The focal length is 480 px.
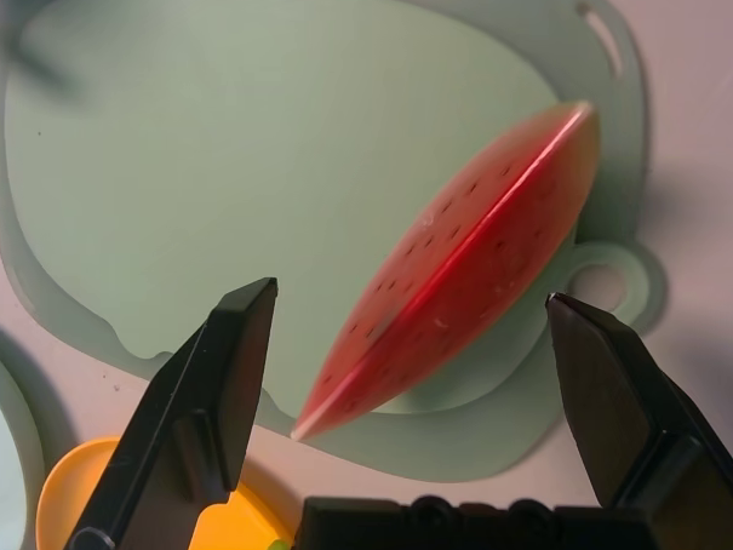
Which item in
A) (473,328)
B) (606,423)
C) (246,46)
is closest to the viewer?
(606,423)

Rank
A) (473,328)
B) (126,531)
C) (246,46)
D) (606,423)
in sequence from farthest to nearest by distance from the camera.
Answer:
1. (246,46)
2. (473,328)
3. (606,423)
4. (126,531)

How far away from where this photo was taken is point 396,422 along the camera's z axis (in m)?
0.23

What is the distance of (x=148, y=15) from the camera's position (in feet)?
0.80

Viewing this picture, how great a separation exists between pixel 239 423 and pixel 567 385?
0.247ft

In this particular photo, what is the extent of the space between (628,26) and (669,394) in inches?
5.69

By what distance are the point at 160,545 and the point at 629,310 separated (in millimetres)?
168

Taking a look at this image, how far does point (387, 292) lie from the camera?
0.540 ft

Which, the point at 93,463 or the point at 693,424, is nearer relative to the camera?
the point at 693,424

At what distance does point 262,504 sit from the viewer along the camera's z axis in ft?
0.86

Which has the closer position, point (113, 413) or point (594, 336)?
point (594, 336)

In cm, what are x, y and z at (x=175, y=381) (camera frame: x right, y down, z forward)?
(-3.4, 1.9, 8.4)

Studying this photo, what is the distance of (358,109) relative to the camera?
0.688 feet

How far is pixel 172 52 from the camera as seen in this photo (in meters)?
0.24

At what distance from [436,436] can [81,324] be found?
0.24m

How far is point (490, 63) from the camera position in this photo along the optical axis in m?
0.18

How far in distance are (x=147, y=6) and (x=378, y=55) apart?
5.06 inches

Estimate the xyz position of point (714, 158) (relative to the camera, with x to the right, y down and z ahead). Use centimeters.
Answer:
(12.1, -4.1, 16.5)

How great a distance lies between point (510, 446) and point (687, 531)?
0.14m

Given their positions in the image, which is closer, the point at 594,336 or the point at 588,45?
the point at 594,336

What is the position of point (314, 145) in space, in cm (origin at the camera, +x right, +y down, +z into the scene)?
(-2.4, -5.9, 22.0)

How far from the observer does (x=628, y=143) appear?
172 millimetres

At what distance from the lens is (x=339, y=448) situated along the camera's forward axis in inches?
9.50
